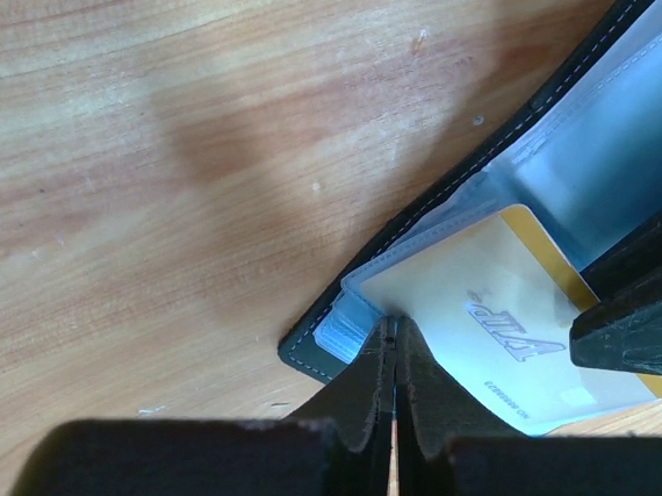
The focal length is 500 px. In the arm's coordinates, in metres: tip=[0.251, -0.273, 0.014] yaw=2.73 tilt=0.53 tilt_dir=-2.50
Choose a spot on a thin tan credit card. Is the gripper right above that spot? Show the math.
Thin tan credit card: pixel (490, 290)
Where the gripper would land: (387, 312)
Gap right in the picture ≈ 0.021 m
Gap up in the picture ≈ 0.018 m
Picture right, in the arm's axes = (cos(yaw), sin(yaw)) = (cos(2.73), sin(2.73)) = (-0.916, 0.400)
Picture up, in the arm's axes = (-sin(yaw), cos(yaw)) = (-0.400, -0.916)
Move = gap right × picture right + gap up × picture up = 0.021 × (-0.916, 0.400) + 0.018 × (-0.400, -0.916) = (-0.026, -0.008) m
Target = tip + move = (0.251, -0.273) + (-0.026, -0.008) = (0.225, -0.281) m
Length of the move = √((-0.026)² + (-0.008)²) = 0.027 m
Lined up (within 0.02 m)? 0.027 ≥ 0.02, so no
